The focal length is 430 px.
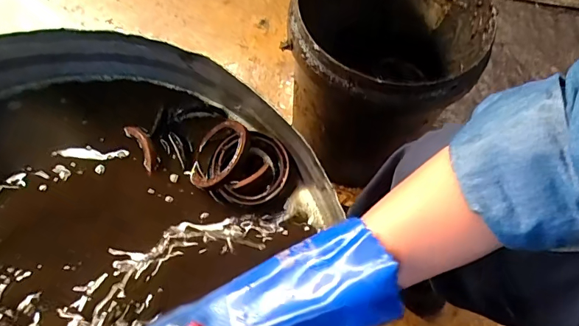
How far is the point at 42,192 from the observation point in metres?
0.49

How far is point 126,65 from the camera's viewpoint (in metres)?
0.54

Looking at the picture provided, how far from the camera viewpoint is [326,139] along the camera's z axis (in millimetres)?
709

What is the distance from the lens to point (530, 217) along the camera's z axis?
0.28 meters

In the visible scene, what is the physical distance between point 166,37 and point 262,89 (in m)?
0.28

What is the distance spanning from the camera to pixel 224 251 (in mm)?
462

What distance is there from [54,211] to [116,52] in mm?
199

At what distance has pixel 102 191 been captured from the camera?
0.49 m

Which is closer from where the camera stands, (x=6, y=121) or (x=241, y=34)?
(x=6, y=121)

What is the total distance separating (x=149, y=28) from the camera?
40.22 inches

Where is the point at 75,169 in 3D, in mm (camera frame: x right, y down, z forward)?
(-249, 7, 503)

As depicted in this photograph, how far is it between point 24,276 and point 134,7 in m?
0.78

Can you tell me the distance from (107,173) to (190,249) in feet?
0.45

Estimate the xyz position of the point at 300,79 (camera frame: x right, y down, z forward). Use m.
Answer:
(0.017, -0.131, 0.676)

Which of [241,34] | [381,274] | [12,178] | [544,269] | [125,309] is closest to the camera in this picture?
[381,274]

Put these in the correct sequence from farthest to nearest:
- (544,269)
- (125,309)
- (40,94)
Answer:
(40,94) > (125,309) > (544,269)

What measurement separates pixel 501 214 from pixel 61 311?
0.42 m

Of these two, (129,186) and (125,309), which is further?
(129,186)

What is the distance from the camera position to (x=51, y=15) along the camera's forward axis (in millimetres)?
1029

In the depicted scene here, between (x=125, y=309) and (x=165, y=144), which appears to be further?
(x=165, y=144)

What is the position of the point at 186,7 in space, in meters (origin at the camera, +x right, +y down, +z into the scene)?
(-0.244, -0.365, 1.017)

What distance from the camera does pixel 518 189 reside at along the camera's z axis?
10.88 inches

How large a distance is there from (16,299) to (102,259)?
0.289ft
